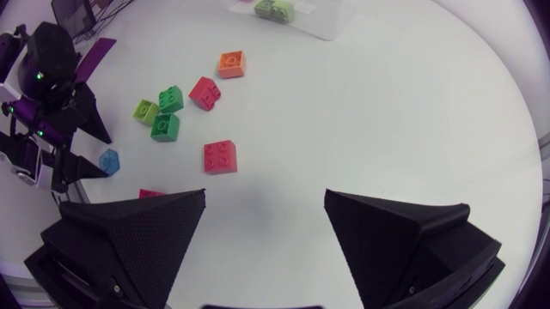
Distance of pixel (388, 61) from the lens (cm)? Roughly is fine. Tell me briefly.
Somewhere near 23 cm.
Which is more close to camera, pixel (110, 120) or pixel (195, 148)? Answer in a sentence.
Pretty sure it's pixel (195, 148).
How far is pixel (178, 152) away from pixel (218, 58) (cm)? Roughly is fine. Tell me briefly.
roughly 15 cm
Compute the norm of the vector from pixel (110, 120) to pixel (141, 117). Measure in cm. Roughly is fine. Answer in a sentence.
It's about 11 cm.
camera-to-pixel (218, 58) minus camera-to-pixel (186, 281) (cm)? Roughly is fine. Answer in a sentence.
Pixel (218, 58) is 10 cm farther back.
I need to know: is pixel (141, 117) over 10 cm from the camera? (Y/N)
Y
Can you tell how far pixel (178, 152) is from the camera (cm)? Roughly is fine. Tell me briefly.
Estimated at 23 cm.
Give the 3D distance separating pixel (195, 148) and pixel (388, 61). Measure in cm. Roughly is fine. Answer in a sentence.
I'd say 30 cm.
